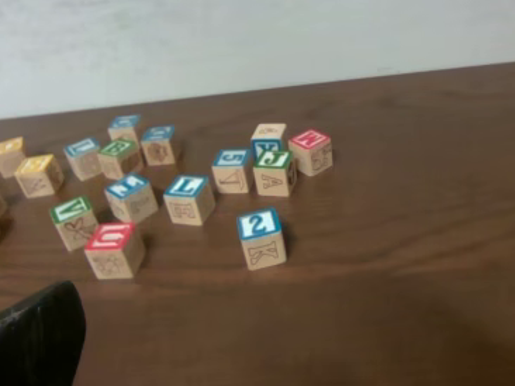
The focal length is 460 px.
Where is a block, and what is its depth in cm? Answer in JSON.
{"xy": [114, 251], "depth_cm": 32.9}
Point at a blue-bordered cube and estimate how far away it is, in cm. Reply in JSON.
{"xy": [130, 192], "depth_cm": 38.7}
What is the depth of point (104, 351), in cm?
29.1
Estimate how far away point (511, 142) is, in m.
0.443
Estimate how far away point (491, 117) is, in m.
0.487
